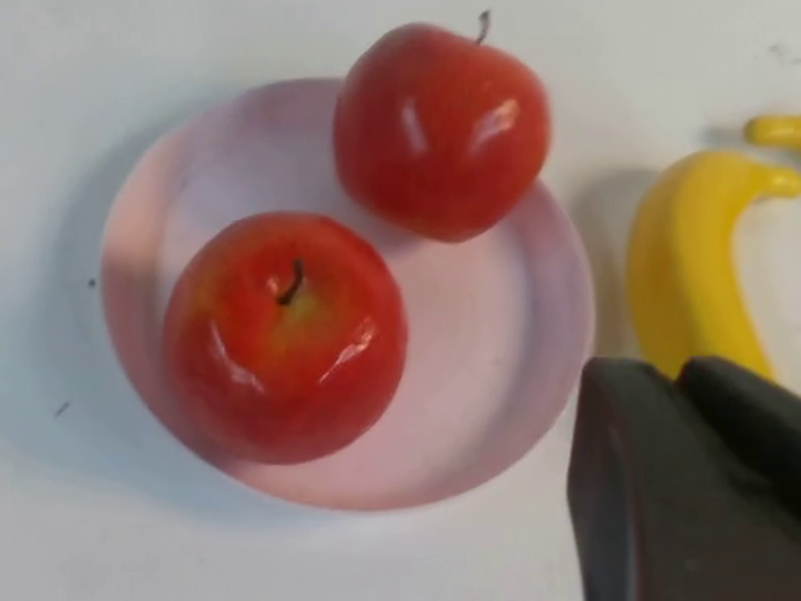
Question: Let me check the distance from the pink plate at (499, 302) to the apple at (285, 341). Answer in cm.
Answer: 12.7

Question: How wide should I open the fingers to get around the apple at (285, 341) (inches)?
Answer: 3.0

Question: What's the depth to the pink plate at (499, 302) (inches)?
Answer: 15.0

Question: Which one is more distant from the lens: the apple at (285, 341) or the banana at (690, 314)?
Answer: banana

